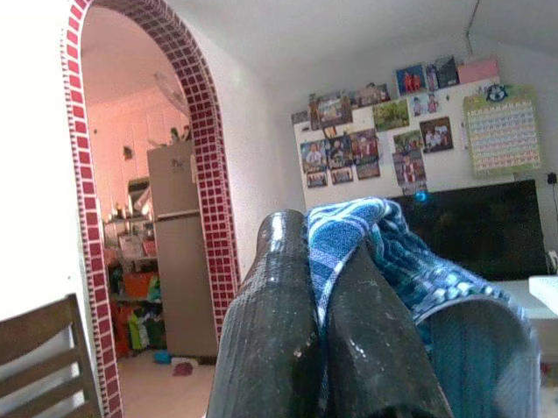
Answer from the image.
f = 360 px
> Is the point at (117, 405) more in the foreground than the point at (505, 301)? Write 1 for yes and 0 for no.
0
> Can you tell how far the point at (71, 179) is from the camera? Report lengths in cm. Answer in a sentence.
The depth is 118.2cm.
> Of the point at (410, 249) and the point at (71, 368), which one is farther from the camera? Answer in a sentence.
That's the point at (71, 368).
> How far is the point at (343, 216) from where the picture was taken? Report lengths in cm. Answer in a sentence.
It's about 8.3cm away.
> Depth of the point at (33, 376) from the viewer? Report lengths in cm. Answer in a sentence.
The depth is 93.0cm.
